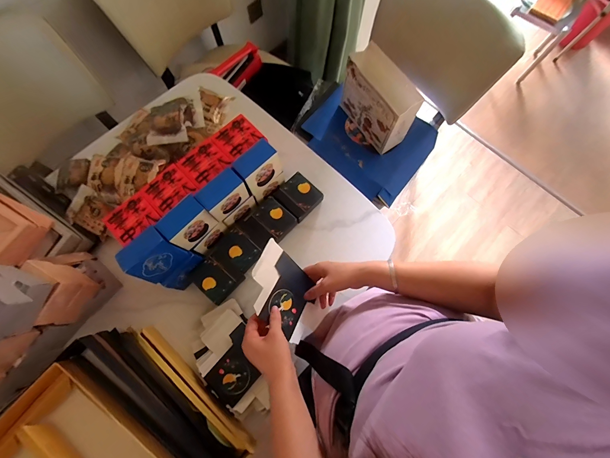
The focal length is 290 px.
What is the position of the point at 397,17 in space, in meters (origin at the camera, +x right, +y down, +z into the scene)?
(0.331, -0.759, 1.024)

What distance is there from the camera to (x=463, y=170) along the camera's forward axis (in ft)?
4.838

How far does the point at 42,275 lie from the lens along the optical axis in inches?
19.80

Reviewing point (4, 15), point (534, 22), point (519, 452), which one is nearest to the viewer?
point (519, 452)

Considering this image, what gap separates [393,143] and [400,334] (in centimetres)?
74.2

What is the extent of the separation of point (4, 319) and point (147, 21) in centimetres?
120.0

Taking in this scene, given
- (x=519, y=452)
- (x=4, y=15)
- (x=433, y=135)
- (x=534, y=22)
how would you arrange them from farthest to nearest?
(x=534, y=22) > (x=433, y=135) > (x=4, y=15) > (x=519, y=452)

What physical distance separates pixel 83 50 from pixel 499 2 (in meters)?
2.623

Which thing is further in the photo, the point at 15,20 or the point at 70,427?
the point at 15,20

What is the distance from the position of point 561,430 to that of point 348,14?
1461 mm

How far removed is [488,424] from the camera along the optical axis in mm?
210

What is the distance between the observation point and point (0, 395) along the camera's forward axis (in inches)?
20.88

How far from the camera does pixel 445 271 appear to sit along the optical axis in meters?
0.451

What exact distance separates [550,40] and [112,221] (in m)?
2.065

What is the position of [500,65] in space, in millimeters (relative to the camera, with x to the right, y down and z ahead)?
(585, -490, 854)

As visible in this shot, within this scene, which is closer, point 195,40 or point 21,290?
point 21,290

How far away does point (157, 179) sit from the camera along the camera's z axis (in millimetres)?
562

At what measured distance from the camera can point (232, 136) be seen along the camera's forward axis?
586 mm

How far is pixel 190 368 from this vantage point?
2.000 ft

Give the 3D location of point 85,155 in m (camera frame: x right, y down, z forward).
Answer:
(-0.547, -0.184, 0.712)

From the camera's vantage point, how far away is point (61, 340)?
0.585 m

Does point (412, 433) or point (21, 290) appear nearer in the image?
point (412, 433)

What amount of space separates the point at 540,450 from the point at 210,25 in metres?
1.486
